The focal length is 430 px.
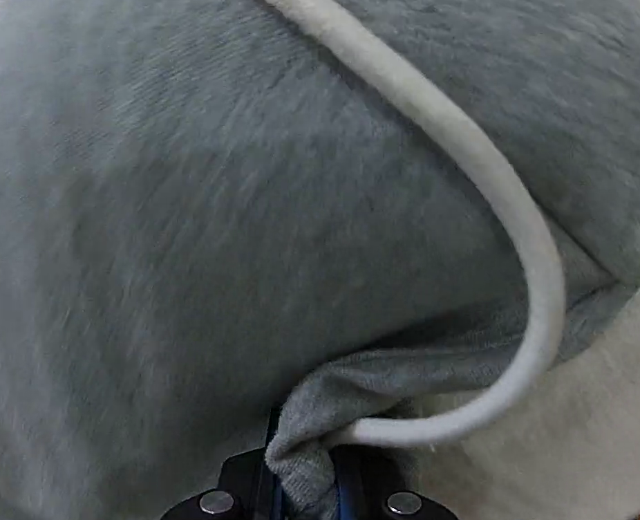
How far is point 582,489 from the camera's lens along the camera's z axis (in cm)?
12.1

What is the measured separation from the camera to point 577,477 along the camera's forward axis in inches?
4.76

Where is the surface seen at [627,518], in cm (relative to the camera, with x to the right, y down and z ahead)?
(13.2, 10.2, 11.8)

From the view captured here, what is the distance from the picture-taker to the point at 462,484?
0.135m

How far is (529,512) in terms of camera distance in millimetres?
129

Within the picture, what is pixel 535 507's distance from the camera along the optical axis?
12.8 cm

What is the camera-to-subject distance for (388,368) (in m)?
0.093

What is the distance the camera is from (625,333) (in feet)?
0.361

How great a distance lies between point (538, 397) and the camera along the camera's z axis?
0.123m

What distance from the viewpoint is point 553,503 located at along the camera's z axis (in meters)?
0.125
